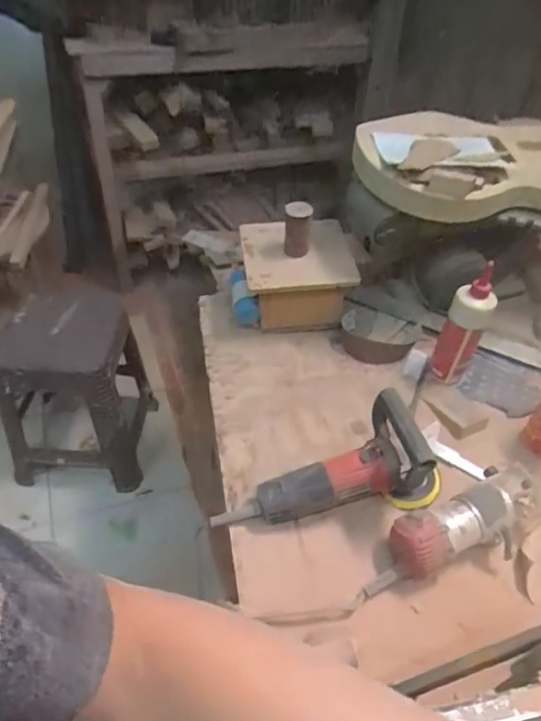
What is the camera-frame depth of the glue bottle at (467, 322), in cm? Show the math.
Opposite edges: (493, 261), (438, 380)
Actual span parallel to the image plane ≈ 22.7 cm
Span in the image = √((493 - 438)² + (380 - 261)²) = 131 px
Focal length ≈ 530 px
Distance = focal length × actual span / span in the image = 530 × 22.7 / 131 = 91.8 cm
